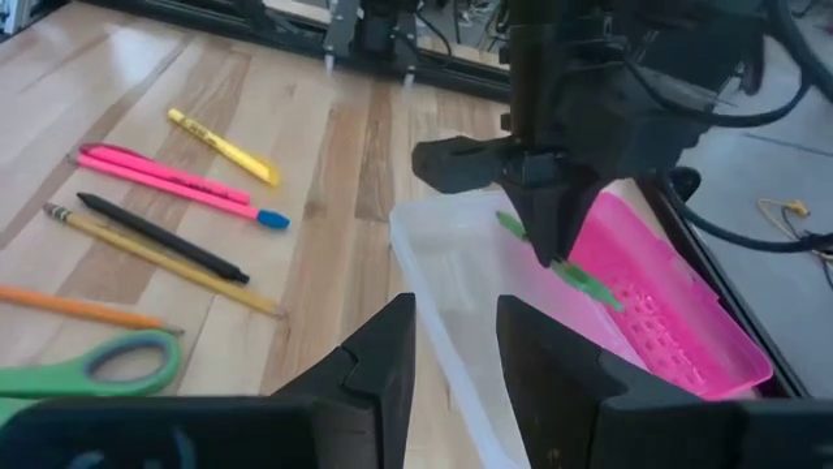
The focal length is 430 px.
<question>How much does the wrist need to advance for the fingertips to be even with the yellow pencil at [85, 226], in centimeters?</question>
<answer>About 18.2 cm</answer>
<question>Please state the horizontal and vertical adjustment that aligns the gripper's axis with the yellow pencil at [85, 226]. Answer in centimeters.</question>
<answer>24.4 cm left, then 4.1 cm down</answer>
